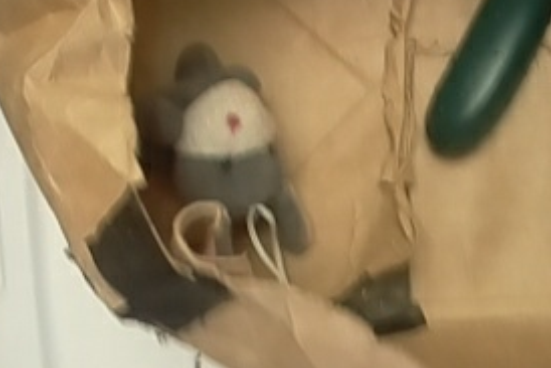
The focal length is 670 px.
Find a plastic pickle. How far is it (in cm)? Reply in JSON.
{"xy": [493, 59], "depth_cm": 22.3}
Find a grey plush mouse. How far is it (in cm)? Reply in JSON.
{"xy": [230, 147], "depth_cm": 20.0}
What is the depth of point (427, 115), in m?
0.23
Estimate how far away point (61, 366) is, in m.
0.26
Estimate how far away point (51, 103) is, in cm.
13.2
